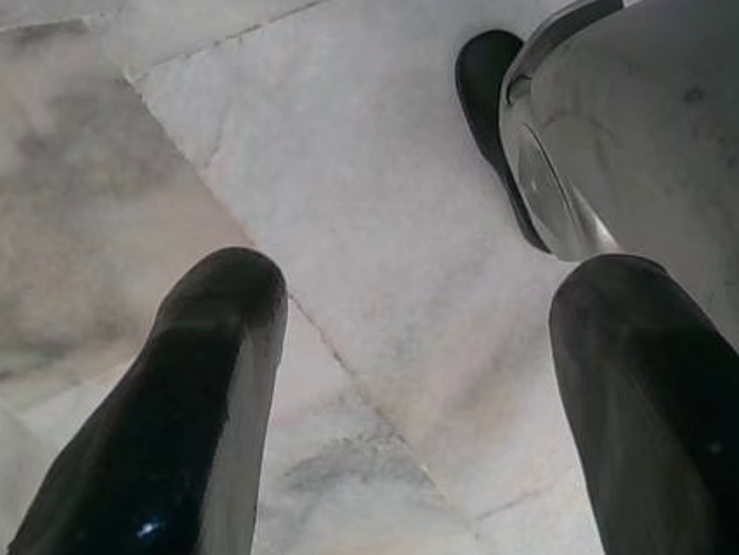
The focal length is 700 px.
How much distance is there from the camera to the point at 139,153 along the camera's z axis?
1.894 ft

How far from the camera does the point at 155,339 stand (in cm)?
7.5

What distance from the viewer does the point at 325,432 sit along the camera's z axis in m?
0.646

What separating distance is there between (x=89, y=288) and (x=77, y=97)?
16.4 cm

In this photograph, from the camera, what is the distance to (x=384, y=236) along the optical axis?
0.594 meters

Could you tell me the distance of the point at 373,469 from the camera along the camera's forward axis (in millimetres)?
654

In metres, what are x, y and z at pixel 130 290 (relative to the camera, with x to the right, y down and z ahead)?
(-0.209, 0.011, 0.611)

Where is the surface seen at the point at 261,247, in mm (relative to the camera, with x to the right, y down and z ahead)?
(-92, -26, 599)

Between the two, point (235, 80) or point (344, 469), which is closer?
point (235, 80)

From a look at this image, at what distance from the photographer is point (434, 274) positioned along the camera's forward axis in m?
0.601

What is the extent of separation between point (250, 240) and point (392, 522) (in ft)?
0.989

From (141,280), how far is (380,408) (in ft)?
0.791

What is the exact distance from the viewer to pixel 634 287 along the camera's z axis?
8.6 centimetres

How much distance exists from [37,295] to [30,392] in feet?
0.315

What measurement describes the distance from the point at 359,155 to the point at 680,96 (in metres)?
0.461

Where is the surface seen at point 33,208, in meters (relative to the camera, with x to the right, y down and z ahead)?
(-0.287, -0.059, 0.593)

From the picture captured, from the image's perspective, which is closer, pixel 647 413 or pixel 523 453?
pixel 647 413

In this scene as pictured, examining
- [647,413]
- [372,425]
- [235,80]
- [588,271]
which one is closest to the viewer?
[647,413]

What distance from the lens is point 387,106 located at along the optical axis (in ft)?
1.851

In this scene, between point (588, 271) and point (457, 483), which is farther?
point (457, 483)

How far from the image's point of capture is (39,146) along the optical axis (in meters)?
0.577

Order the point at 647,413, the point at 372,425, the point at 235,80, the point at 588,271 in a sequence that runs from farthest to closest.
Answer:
the point at 372,425 → the point at 235,80 → the point at 588,271 → the point at 647,413

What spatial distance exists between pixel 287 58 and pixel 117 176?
174mm
